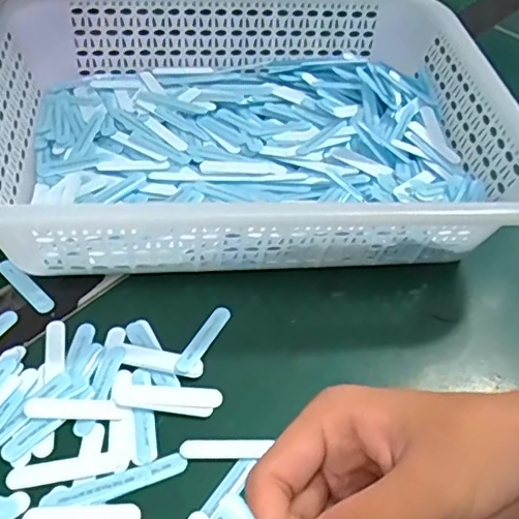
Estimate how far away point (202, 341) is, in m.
0.333
